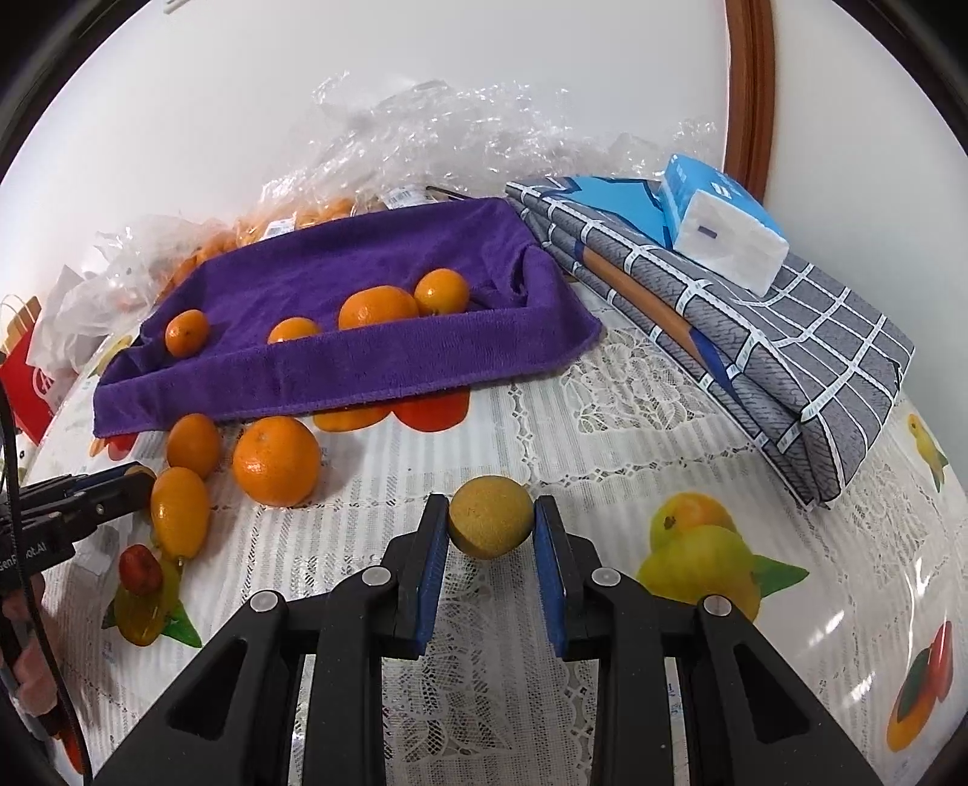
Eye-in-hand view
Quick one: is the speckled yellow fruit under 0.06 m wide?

yes

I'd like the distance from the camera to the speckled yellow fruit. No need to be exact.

Relative to the camera, the speckled yellow fruit sits at a depth of 0.10 m.

